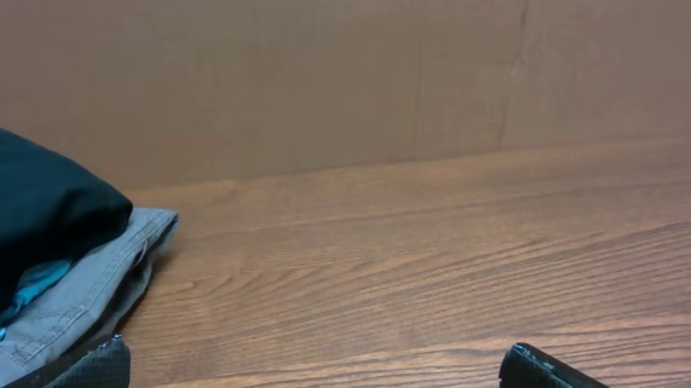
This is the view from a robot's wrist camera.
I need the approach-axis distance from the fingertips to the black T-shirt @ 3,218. About 6.2 inches.
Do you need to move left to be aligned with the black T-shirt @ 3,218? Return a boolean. True
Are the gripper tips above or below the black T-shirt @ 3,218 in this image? Below.
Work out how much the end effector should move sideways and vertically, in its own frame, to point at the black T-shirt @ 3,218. 8.1 inches to the left, 1.6 inches down.
